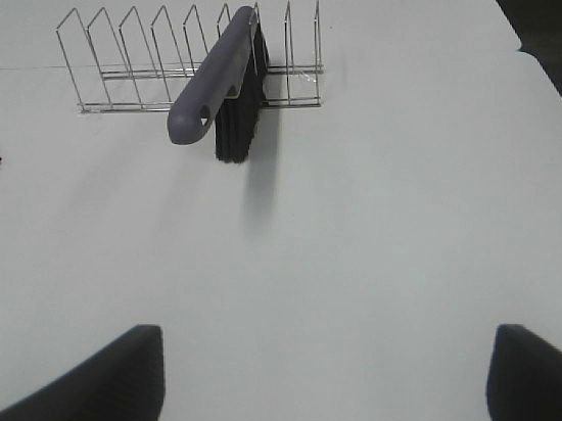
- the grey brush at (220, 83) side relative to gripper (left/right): left
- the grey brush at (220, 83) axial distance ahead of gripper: 36.6 centimetres
